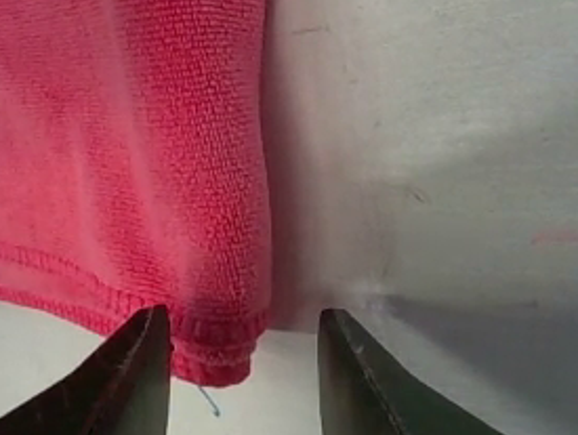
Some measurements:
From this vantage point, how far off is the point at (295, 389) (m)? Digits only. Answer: 0.180
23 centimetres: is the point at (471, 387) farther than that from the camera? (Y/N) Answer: N
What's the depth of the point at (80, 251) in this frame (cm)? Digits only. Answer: 19.4
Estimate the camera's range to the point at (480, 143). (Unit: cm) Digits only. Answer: 13.7
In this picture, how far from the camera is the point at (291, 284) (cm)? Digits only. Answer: 17.3
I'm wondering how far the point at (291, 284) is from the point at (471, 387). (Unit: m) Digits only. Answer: 0.043
